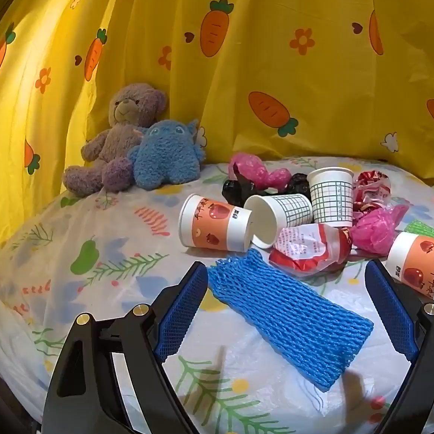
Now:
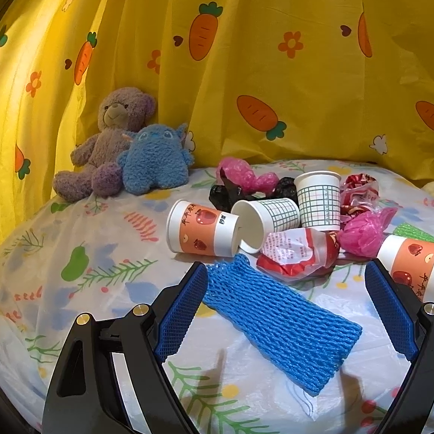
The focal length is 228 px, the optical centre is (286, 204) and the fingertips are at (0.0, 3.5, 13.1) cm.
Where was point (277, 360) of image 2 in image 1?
[288, 354]
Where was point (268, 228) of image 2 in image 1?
[282, 223]
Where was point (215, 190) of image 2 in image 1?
[228, 185]
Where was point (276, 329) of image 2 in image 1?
[288, 323]
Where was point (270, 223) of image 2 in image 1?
[283, 218]
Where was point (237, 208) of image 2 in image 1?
[251, 203]
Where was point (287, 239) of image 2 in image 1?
[300, 234]
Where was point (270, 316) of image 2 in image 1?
[282, 310]
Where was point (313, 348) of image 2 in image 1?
[324, 343]
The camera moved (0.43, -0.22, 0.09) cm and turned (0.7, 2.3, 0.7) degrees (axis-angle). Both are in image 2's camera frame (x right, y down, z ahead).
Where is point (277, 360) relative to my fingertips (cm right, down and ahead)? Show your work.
In image 1: (288, 354)
Lens distortion: too large to triangulate
Depth by eye ≈ 14.3 cm
Right of the camera ≈ -0.7 cm
Down from the camera ≈ 11.8 cm
From the fingertips = (right, down, depth) - fingertips = (-0.7, 11.8, 14.3) - (0.0, 3.5, 13.1) = (-0.7, 8.3, 1.2) cm
Between the fingers? no
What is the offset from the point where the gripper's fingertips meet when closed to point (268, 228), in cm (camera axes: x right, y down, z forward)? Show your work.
In image 1: (282, 223)
Lens distortion: small
Without the rotation = (282, 223) rotated by (-0.7, -2.3, -0.7) degrees = (273, 226)
Shift in x = 273 - 268 = 5 px, too small to triangulate
Depth by eye ≈ 26.1 cm
Right of the camera = (x - centre x) · depth / focal length = (268 - 286) · 26.1 / 228 = -2.1 cm
Down from the camera = (y - centre y) · depth / focal length = (228 - 204) · 26.1 / 228 = 2.7 cm
From the fingertips = (right, down, depth) - fingertips = (-2.1, 2.7, 26.1) - (0.0, 3.5, 13.1) = (-2.1, -0.8, 13.0) cm
Between the fingers? no
